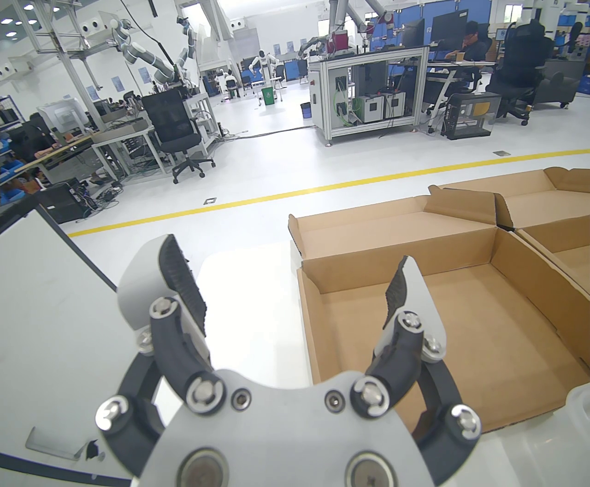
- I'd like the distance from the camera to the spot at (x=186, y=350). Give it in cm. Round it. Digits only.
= 7
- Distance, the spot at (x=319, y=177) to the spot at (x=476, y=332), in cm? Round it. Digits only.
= 221
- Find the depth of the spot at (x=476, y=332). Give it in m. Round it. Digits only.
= 0.27
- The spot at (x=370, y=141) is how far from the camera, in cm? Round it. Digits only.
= 278
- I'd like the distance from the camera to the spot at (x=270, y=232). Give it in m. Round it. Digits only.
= 1.75
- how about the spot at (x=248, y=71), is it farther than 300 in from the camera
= Nope
